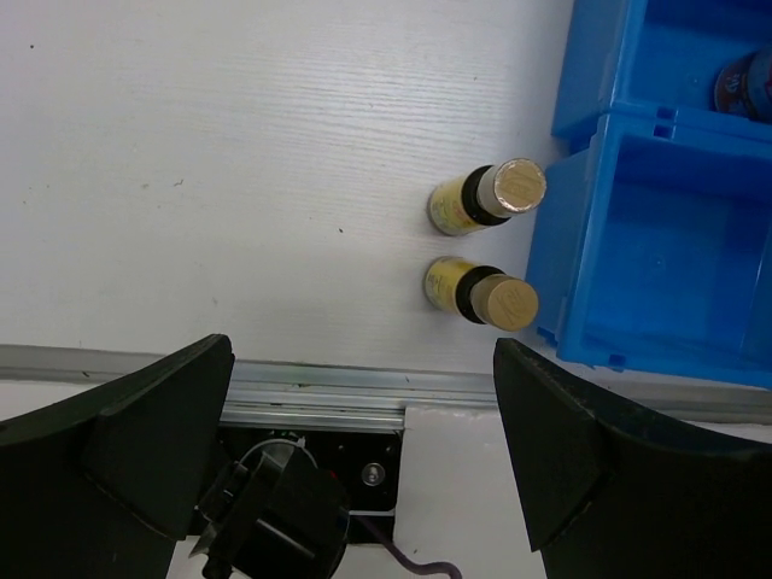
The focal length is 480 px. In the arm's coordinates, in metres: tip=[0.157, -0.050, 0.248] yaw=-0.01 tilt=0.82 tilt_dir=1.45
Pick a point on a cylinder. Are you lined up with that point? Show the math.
Cylinder: at (480, 199)
Spot straight below the gripper: (340, 292)
Offset right in the picture ≈ 0.073 m
Offset up in the picture ≈ 0.059 m
Picture right, in the arm's axes = (cos(yaw), sin(yaw)) = (cos(-0.01), sin(-0.01)) = (1.000, -0.010)
Picture up, in the arm's axes = (-sin(yaw), cos(yaw)) = (0.010, 1.000)
Move = offset right × picture right + offset up × picture up = 0.073 × (1.000, -0.010) + 0.059 × (0.010, 1.000) = (0.074, 0.058) m
Goal = tip + move = (0.157, -0.050) + (0.074, 0.058) = (0.231, 0.008) m
Distance to move = √(0.074² + 0.058²) = 0.094 m
Lined up (within 0.02 m)? 0.094 ≥ 0.02, so no
